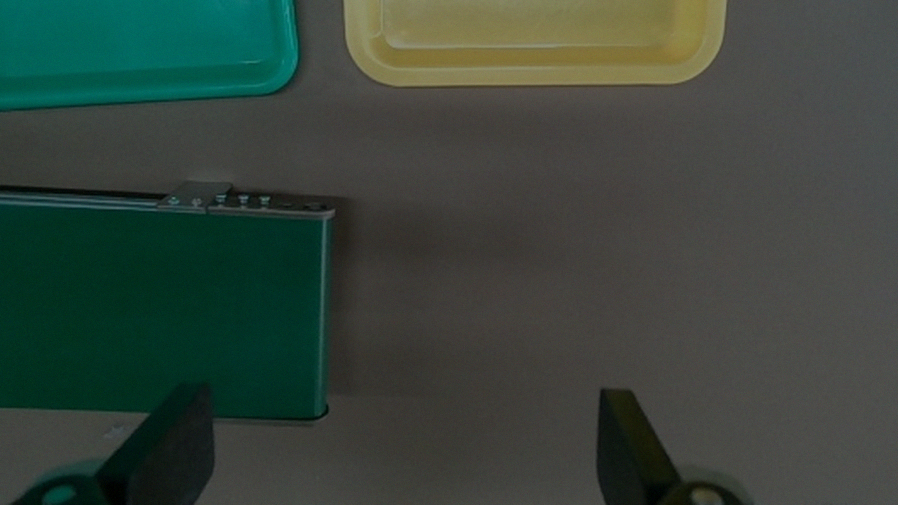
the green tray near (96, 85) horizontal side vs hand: left
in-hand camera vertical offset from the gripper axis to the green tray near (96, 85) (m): up 0.08
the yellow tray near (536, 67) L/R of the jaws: right
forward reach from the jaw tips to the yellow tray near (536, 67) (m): 0.32
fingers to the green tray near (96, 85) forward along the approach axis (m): 0.31
